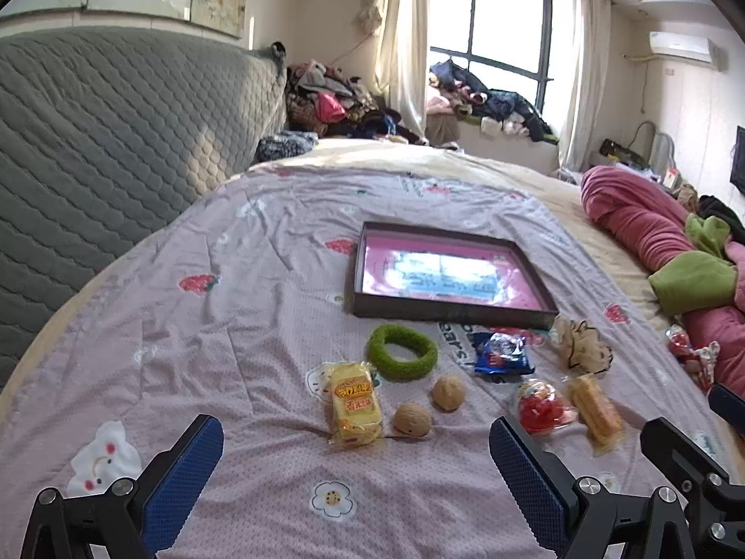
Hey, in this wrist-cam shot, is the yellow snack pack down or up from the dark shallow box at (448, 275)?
down
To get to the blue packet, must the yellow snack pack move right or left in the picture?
right
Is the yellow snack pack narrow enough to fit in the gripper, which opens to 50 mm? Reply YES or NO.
YES
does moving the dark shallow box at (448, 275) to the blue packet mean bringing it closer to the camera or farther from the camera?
closer
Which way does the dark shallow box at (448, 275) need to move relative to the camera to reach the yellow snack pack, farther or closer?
closer
